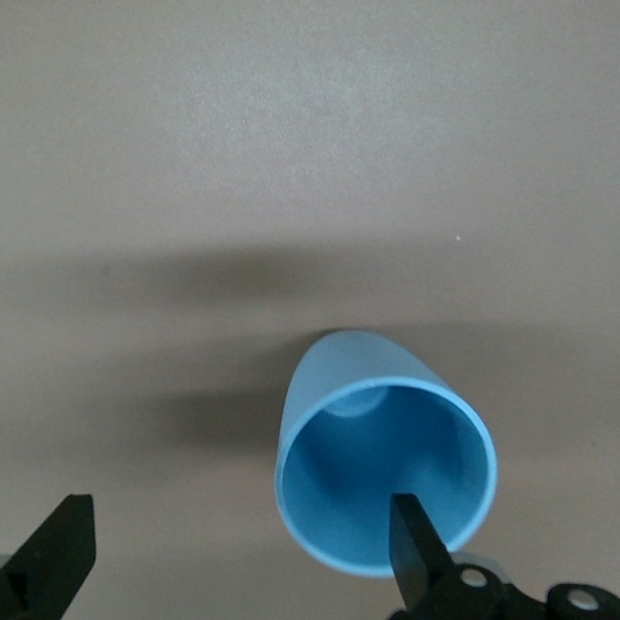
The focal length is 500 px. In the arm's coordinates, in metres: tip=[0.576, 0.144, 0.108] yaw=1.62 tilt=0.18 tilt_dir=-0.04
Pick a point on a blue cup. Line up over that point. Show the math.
Blue cup: pixel (372, 429)
Where the gripper would land: (259, 370)
Offset right in the image: about 0.062 m
Offset up in the image: about -0.029 m
Image right, in the arm's axes = (cos(yaw), sin(yaw)) = (cos(1.62), sin(1.62)) = (-0.049, 0.999)
Image up, in the arm's axes = (-sin(yaw), cos(yaw)) = (-0.999, -0.049)
Move = offset right * image right + offset up * image up = 0.062 * (-0.049, 0.999) + (-0.029) * (-0.999, -0.049) = (0.026, 0.063) m
Target = tip + move = (0.576, 0.144) + (0.026, 0.063) = (0.602, 0.207) m
Length of the move = sqrt(0.026^2 + 0.063^2) = 0.068 m
Lined up before the move (within 0.02 m)? 0.068 >= 0.02, so no
